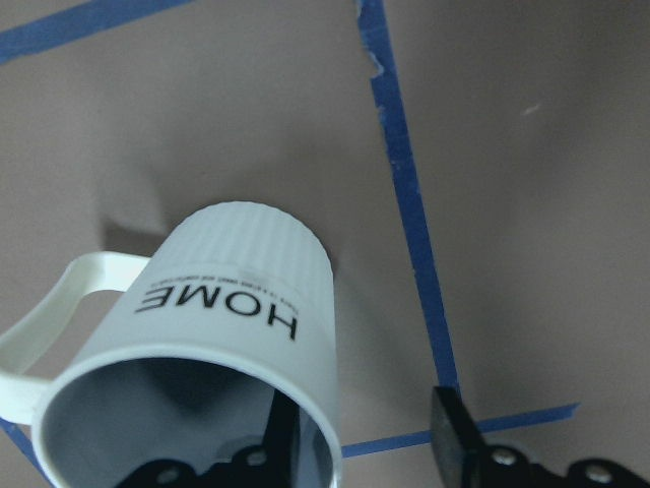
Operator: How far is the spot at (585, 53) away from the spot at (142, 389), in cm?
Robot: 20.3 centimeters.
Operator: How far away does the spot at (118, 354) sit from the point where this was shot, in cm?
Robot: 11.9 centimeters.
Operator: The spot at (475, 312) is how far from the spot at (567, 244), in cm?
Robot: 5.0 centimeters.
